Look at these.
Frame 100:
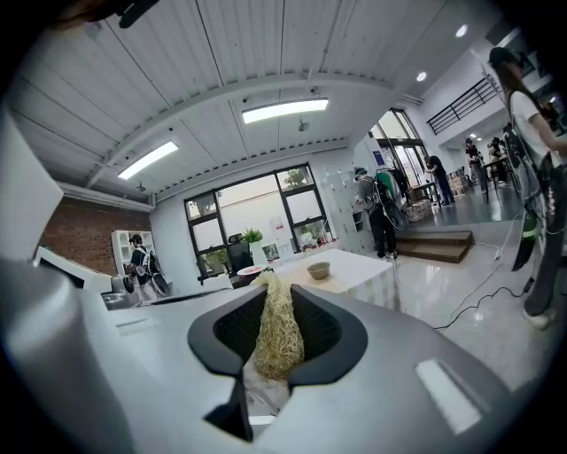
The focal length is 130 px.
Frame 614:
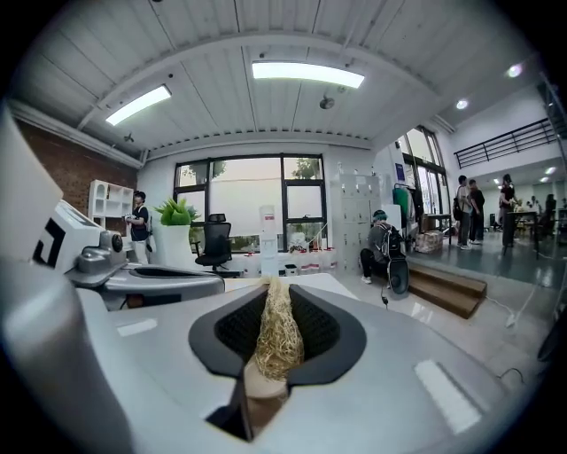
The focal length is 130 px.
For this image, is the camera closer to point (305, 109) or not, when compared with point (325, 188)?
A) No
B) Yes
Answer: B
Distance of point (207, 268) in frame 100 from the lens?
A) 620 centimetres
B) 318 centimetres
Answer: B
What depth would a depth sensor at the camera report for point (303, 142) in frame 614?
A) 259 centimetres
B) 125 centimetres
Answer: A
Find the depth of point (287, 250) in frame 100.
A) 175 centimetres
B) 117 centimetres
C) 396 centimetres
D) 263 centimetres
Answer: D
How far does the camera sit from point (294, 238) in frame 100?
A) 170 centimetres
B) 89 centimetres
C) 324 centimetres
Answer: C
